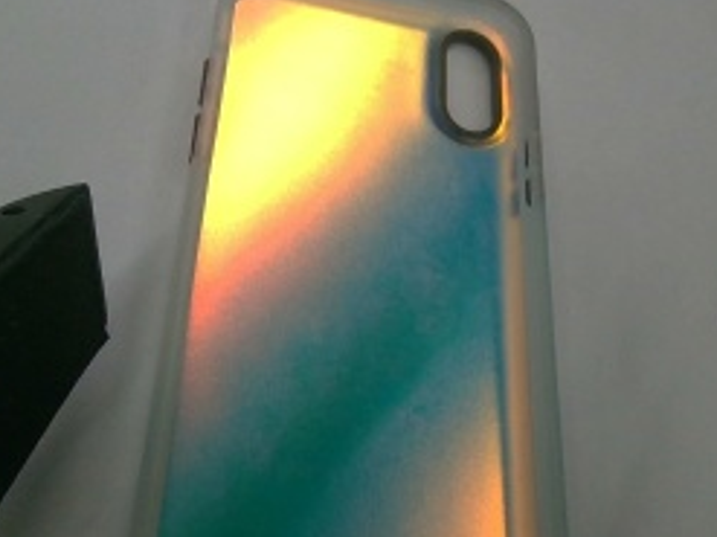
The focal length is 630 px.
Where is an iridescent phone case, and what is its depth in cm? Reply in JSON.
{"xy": [361, 285], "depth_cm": 12.8}
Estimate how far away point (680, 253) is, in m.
0.154
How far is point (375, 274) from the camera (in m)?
0.130
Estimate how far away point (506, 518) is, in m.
0.119
